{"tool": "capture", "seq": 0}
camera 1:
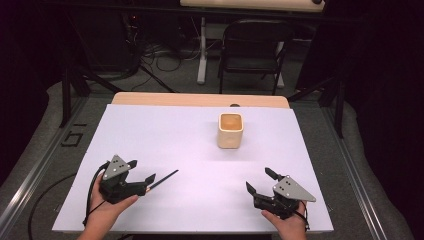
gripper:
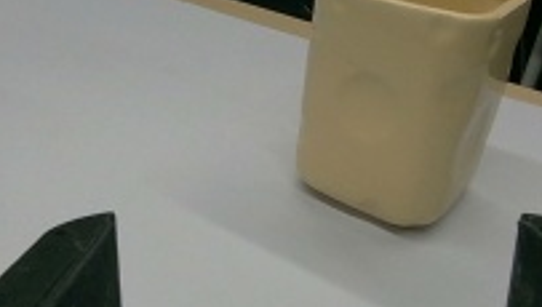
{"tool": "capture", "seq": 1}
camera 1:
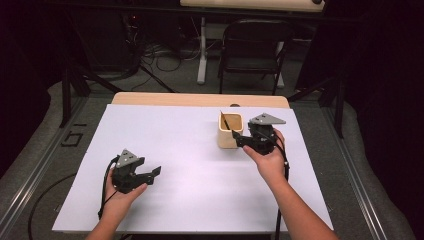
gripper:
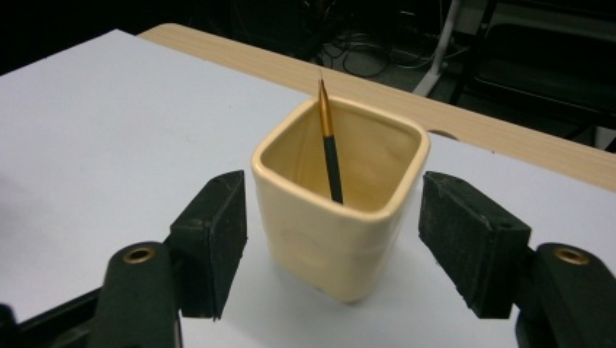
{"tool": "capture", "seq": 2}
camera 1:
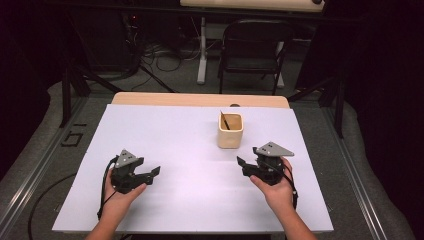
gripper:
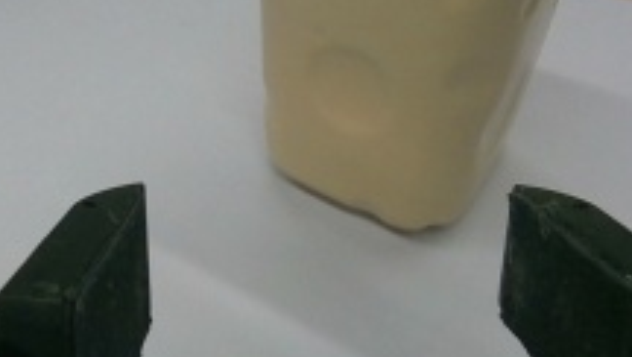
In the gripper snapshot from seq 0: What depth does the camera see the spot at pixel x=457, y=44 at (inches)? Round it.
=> 9 inches.
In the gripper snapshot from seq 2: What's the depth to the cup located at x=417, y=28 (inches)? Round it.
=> 7 inches.
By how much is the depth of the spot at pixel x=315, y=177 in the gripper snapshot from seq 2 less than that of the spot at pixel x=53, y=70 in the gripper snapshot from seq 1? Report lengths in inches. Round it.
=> 8 inches.
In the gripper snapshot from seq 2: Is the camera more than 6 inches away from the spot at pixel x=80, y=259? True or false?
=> False.
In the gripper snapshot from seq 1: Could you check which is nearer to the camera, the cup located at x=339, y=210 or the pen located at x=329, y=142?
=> The cup.
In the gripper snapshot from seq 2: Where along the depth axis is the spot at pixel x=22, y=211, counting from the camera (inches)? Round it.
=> 9 inches.
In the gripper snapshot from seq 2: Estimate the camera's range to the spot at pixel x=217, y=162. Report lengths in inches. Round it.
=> 10 inches.
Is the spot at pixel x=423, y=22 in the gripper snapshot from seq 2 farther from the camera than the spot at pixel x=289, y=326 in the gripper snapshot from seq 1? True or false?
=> False.
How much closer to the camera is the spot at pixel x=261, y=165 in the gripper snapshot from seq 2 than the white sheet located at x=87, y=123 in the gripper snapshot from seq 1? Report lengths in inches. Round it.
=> 4 inches.
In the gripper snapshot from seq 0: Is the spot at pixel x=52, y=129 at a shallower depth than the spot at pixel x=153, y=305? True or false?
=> False.
